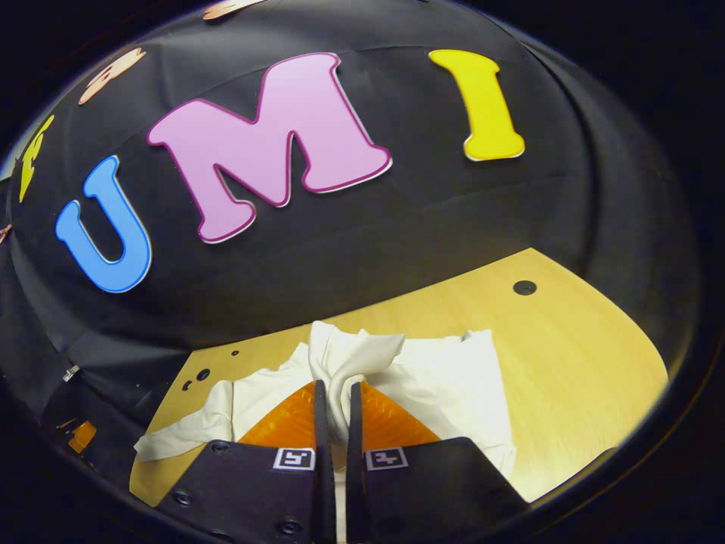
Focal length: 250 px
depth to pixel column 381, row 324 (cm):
52.7
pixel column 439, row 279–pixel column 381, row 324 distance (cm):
19.1
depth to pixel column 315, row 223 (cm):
42.1
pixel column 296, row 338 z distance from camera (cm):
57.1
